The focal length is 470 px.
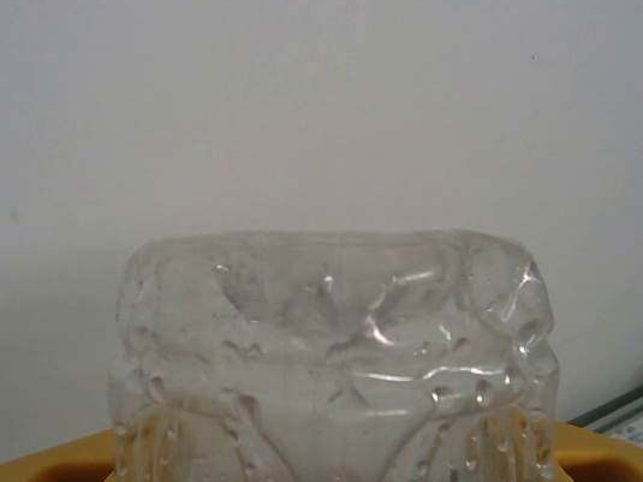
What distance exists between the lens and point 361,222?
0.372 meters

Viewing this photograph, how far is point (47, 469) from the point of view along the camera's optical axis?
69 millimetres

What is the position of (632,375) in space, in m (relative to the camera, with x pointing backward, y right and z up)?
(-0.701, 0.469, -0.203)

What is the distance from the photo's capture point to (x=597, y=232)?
520mm

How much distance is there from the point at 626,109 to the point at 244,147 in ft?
1.290

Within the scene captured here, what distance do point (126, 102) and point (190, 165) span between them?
51 millimetres

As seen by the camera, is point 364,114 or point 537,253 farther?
point 537,253

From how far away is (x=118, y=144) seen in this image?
0.908 feet

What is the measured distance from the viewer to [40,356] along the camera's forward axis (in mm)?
296

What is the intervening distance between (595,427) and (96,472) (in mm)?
713

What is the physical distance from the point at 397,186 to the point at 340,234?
60mm

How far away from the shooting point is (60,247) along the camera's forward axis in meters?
0.280

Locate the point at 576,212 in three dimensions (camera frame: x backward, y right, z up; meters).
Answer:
(-0.490, 0.265, 0.030)

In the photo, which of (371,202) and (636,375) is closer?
(371,202)

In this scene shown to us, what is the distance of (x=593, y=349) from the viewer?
2.021 ft

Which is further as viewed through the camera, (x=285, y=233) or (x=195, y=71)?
(x=285, y=233)

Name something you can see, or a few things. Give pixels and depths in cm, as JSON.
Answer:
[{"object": "white wall", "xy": [327, 87], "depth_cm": 32.4}]

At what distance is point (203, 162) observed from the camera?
30.3cm
